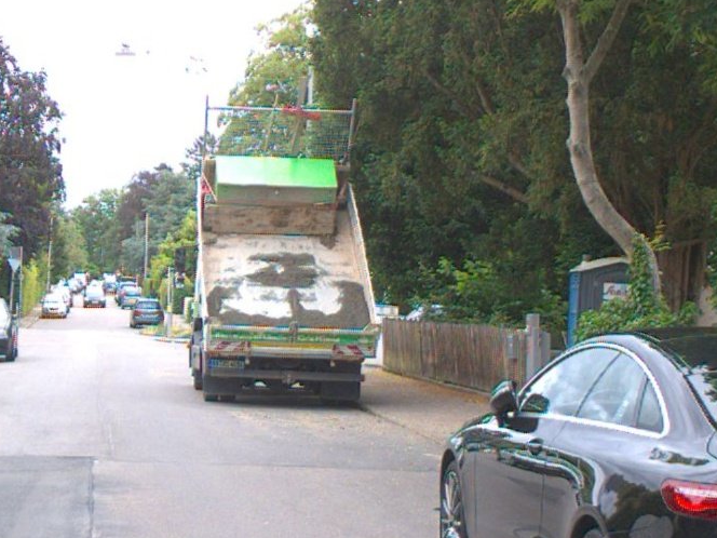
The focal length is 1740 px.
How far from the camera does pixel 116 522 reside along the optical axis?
39.0 feet

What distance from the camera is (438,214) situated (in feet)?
93.9

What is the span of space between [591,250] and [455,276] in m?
7.17

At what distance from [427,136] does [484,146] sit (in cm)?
306

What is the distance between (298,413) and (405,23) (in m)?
6.31

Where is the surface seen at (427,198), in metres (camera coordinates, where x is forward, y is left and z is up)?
(28.92, -1.10, 1.11)

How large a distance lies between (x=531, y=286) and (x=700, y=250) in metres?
3.01

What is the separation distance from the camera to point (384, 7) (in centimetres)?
2692

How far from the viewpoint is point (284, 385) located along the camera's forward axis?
25973 mm

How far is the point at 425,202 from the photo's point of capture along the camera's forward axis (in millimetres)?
28636

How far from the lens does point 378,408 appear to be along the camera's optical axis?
24.6 m

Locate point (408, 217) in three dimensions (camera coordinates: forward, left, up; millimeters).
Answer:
(33179, -921, 926)

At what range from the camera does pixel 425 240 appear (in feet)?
108

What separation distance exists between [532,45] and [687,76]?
14.1 feet

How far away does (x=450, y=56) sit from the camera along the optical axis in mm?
24701

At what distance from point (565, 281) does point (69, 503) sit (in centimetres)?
1738

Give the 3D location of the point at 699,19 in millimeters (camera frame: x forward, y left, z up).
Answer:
(14708, -2744, 1930)

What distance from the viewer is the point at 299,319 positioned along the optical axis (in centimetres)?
2513
